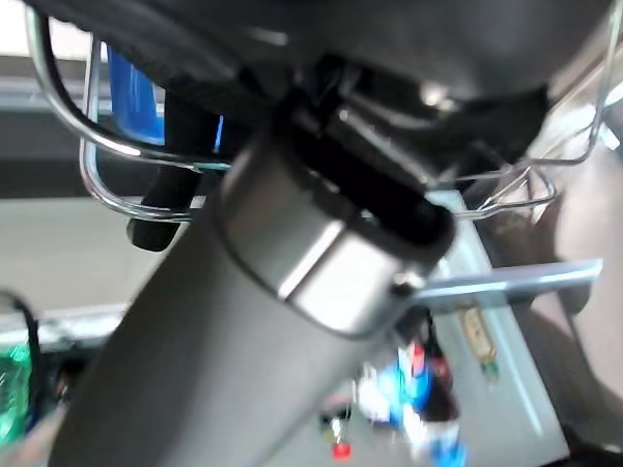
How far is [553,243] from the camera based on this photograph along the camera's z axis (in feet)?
3.070

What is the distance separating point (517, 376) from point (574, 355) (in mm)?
282

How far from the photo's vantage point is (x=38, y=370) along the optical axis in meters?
0.427

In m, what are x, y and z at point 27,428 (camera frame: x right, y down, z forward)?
(-0.381, 0.261, 0.396)

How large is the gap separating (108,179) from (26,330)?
1.255 ft

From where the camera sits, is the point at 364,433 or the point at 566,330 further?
the point at 566,330

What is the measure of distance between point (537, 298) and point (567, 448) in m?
0.431

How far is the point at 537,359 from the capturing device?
0.922 metres

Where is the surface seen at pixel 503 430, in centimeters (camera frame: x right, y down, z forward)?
(44.5, 45.7, 70.6)

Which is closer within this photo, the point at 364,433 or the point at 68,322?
the point at 68,322

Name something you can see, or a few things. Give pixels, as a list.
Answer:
- wire handle (88,166)

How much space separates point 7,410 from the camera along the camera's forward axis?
392 millimetres

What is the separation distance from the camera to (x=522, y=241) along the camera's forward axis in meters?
1.019

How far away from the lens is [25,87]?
563 mm

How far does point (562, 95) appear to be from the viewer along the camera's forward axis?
73.0 cm

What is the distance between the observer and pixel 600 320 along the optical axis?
2.740ft

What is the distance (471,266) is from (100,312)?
0.891 meters
